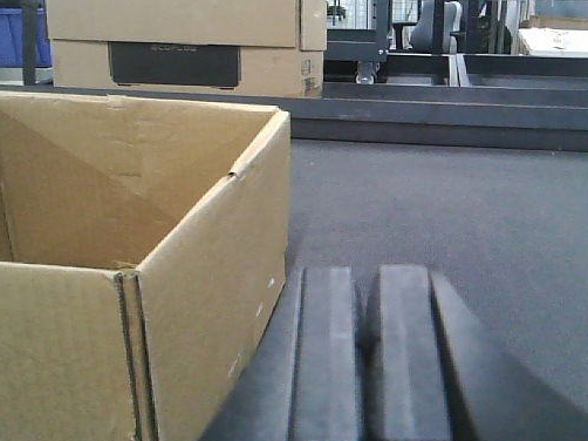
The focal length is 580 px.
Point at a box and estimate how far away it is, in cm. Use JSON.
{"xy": [166, 29], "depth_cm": 104.5}
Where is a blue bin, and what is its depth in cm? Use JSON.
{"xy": [2, 24], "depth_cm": 154.5}
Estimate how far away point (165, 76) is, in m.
1.079
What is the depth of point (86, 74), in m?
1.084
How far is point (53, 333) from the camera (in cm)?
29.1
